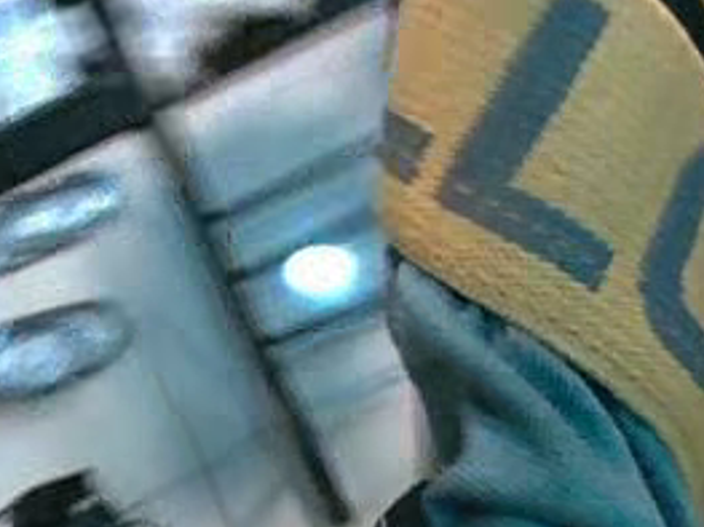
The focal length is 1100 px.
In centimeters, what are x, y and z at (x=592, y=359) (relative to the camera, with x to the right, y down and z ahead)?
(1.9, 0.8, 8.7)

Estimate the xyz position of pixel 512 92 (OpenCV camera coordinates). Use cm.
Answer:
(1.3, -1.3, 8.5)

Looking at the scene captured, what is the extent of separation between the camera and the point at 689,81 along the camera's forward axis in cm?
9.4

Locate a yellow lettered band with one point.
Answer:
(587, 185)

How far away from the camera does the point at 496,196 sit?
0.280 feet

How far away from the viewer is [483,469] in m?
0.079

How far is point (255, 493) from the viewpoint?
3.601 feet

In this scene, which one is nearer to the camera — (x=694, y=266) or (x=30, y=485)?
(x=694, y=266)

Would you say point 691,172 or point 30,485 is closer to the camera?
point 691,172

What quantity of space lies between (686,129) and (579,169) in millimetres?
14

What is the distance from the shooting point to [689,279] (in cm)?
9.6

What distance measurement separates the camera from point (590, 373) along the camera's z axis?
0.282ft

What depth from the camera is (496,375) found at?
0.081 metres

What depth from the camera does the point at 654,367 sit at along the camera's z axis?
92mm

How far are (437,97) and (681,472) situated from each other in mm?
40

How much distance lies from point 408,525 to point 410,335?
0.049ft

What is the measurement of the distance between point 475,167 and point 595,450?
0.024 m
